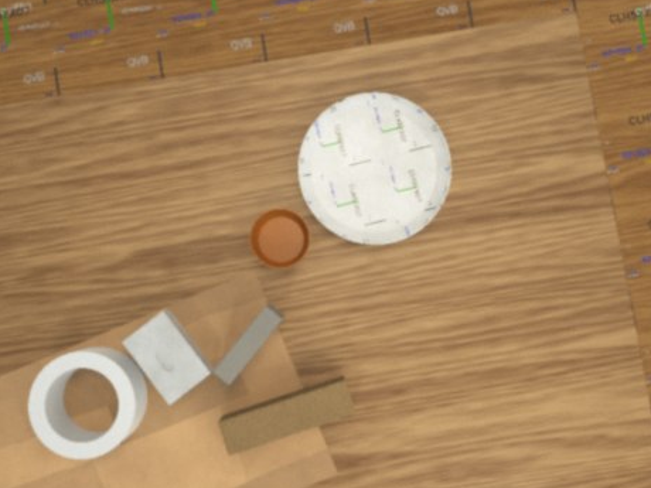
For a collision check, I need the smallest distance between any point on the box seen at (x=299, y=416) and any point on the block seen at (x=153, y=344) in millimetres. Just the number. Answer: 45
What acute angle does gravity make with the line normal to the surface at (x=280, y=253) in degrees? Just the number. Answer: 2
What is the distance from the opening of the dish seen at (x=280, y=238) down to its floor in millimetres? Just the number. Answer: 21
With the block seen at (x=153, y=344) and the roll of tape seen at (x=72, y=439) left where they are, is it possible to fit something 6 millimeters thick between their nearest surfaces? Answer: Yep.
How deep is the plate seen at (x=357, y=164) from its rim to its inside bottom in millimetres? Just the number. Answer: 13
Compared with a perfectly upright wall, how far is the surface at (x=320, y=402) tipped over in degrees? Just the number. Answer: 90
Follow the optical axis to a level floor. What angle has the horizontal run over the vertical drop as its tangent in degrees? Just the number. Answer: 4
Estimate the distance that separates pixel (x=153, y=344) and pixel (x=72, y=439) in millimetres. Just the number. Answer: 125
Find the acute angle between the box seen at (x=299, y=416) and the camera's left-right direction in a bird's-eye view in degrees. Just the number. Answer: 18
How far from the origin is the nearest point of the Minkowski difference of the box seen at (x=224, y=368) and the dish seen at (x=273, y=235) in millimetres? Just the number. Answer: 39
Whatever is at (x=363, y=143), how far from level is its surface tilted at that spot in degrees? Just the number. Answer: 0
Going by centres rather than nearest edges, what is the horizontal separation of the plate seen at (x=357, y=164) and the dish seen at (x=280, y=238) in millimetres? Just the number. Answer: 128
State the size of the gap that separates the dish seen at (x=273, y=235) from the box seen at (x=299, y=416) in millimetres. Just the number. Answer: 130
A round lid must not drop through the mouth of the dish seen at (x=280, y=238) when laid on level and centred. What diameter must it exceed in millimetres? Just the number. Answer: 63
